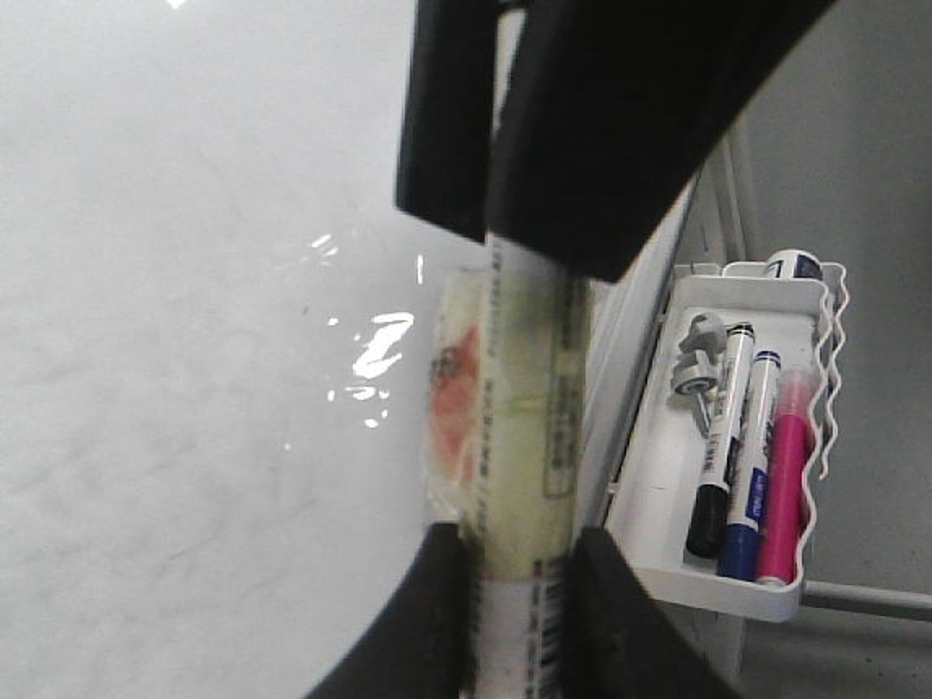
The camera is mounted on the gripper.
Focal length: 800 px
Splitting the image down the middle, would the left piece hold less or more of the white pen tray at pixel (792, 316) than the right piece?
Less

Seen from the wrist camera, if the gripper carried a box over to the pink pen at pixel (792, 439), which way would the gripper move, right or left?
Right

